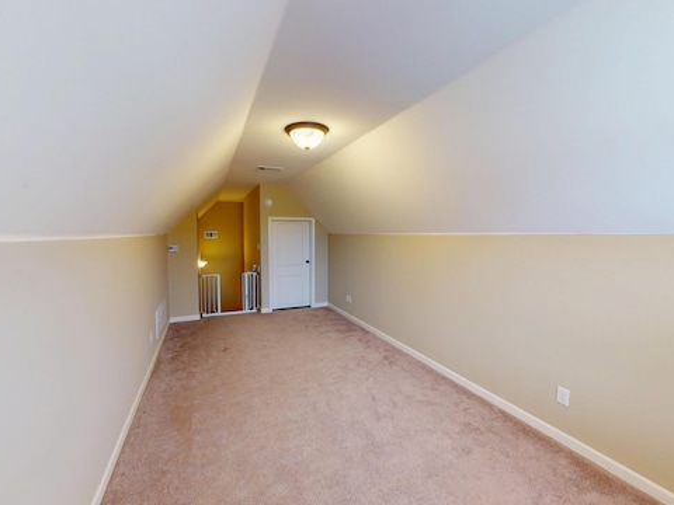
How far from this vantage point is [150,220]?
9.12ft

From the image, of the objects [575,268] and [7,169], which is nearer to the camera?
[7,169]

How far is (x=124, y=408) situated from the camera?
7.55 feet

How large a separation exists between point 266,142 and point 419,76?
1645 mm

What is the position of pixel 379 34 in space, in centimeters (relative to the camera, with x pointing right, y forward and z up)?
(18, 150, 97)

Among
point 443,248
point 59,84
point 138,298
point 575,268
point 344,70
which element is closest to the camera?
point 59,84

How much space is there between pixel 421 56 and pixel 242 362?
3.28m

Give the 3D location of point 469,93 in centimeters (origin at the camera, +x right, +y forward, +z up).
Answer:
(72, 189, 88)

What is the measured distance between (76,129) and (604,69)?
1.92 meters

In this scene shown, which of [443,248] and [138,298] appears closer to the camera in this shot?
[138,298]

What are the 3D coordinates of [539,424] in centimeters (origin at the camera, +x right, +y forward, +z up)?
(145, 250, -124)

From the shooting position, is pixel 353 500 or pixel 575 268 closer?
pixel 353 500

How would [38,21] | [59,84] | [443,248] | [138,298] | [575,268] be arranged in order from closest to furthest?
[38,21] → [59,84] → [575,268] → [138,298] → [443,248]

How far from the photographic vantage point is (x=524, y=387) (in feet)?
8.63

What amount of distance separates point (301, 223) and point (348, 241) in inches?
44.9

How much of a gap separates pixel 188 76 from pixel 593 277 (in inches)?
98.4

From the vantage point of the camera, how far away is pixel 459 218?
2960mm

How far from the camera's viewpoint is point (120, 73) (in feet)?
2.87

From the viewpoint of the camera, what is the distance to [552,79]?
157 cm

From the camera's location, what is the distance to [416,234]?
3838mm

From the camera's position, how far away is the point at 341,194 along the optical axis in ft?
14.0

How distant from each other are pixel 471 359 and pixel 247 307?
14.8ft

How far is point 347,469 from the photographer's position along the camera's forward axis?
81.2 inches
